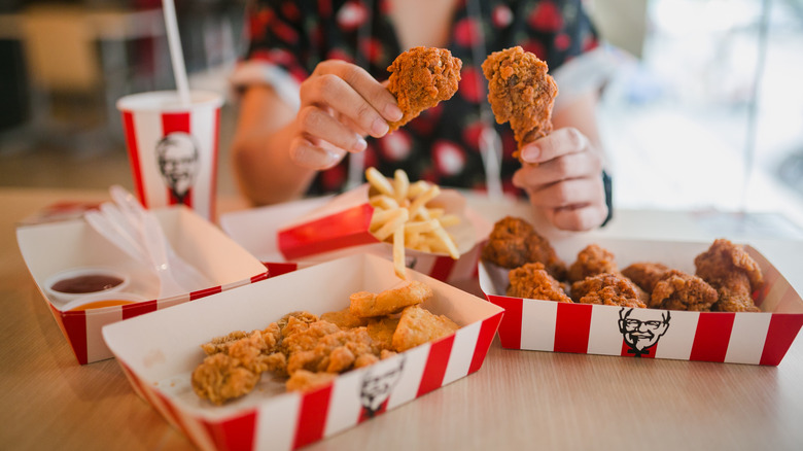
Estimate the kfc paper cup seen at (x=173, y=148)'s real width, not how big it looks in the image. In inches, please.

Around 3.0 inches

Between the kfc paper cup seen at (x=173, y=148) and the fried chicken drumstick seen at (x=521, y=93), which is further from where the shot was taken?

The kfc paper cup

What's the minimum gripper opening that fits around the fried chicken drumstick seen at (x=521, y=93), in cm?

Around 4.4 centimetres

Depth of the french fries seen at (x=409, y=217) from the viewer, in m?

Around 0.599 metres

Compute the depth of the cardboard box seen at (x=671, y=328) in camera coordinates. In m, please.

Around 0.511 metres

